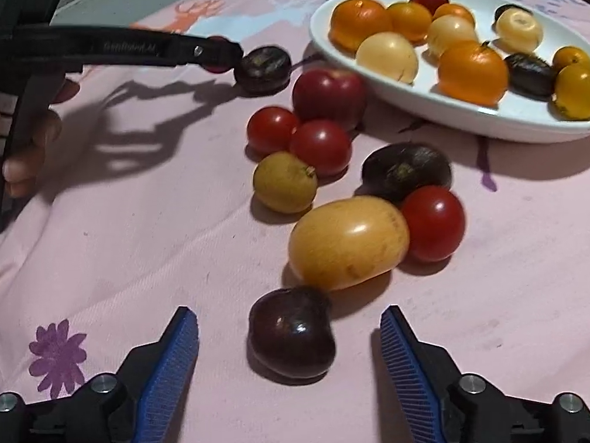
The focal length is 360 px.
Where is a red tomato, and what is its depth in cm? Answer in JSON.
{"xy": [432, 211], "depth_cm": 12.8}
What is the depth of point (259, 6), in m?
0.36
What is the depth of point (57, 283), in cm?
14.3
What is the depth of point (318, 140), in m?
0.17
